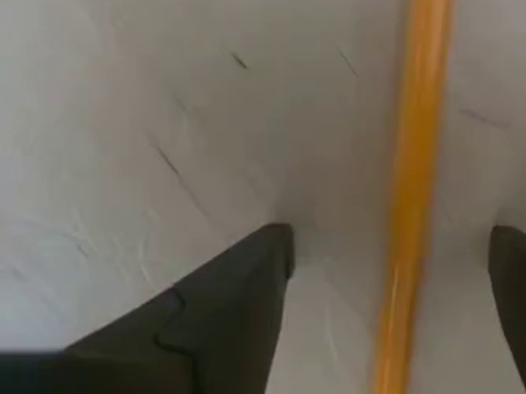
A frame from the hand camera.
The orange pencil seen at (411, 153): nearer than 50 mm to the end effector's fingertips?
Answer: yes
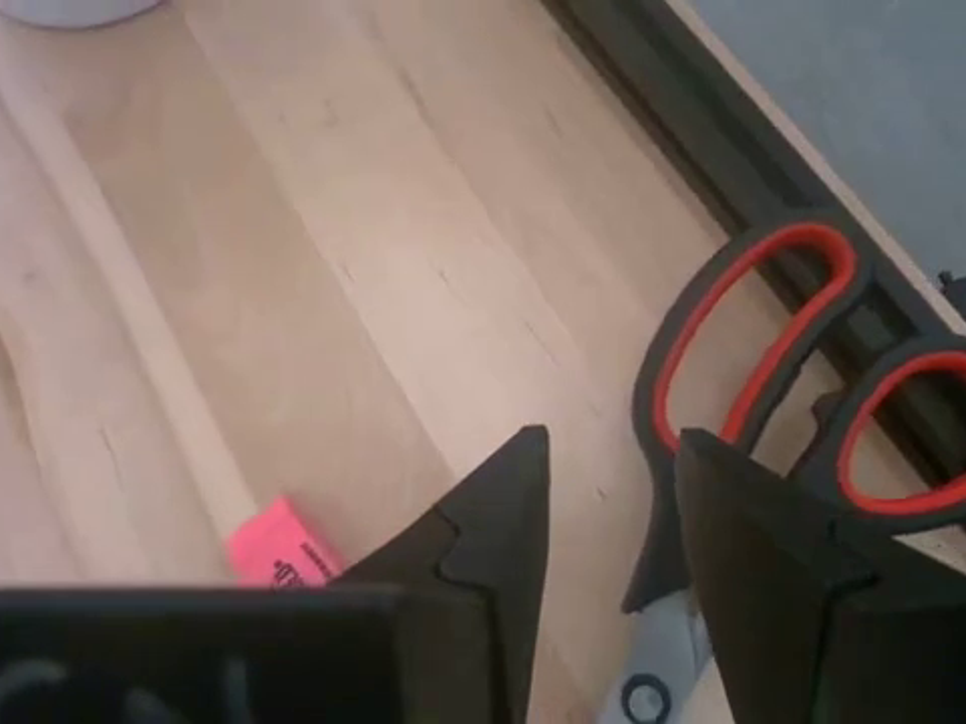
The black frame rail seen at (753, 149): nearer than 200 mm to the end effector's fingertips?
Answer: yes
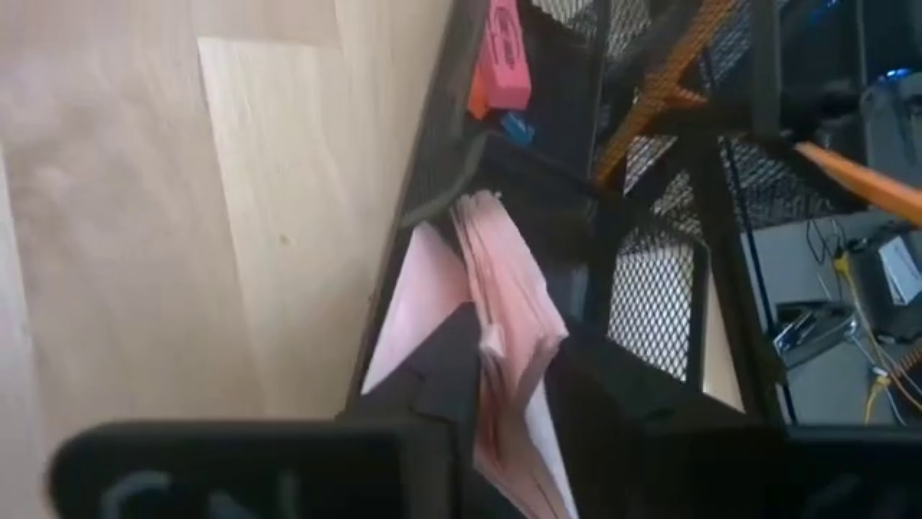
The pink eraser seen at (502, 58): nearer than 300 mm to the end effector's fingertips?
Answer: yes
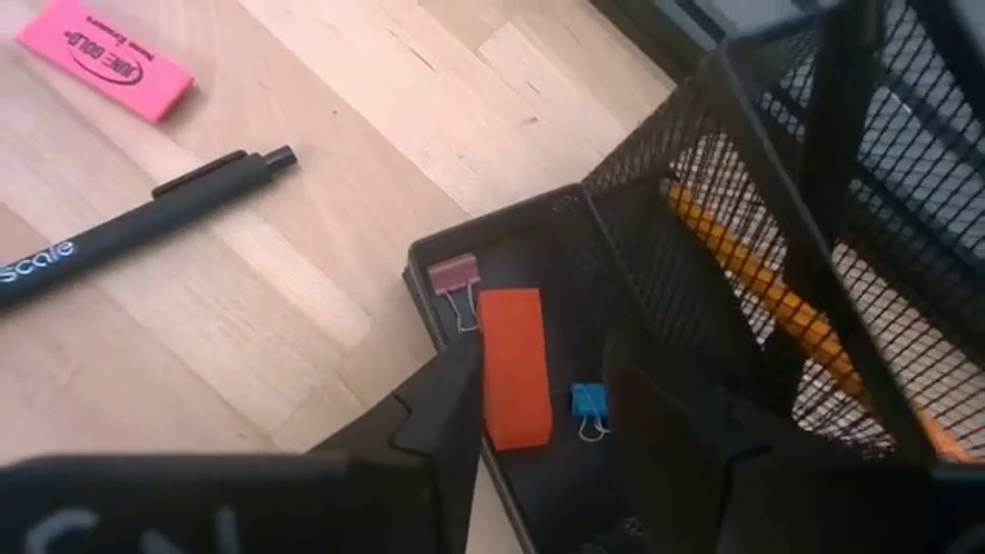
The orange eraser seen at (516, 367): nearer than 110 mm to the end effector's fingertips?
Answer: yes
